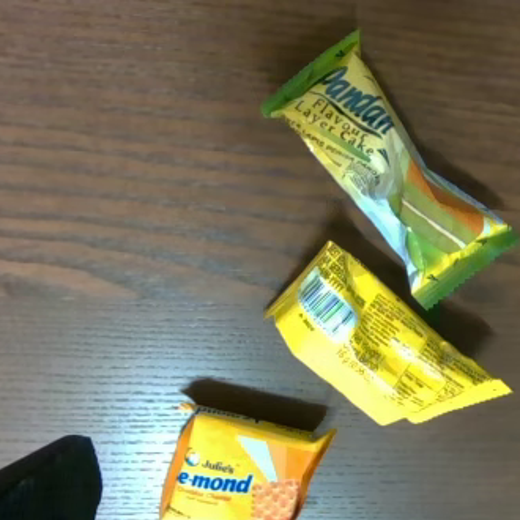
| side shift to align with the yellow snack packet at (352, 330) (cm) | right: 1.0 |
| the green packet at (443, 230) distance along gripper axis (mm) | 138 |
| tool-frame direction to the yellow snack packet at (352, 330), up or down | down |
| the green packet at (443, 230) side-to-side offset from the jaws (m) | right: 0.049 |
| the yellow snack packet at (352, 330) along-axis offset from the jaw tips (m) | 0.122 |
